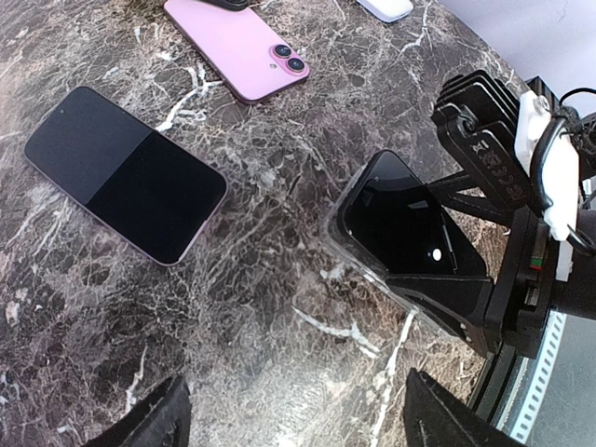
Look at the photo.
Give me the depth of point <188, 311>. around 18.4 centimetres
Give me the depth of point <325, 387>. around 19.3 centimetres
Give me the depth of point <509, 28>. around 38.4 centimetres
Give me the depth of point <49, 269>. around 16.4 centimetres
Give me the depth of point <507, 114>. around 8.9 centimetres
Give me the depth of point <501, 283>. around 11.9 centimetres
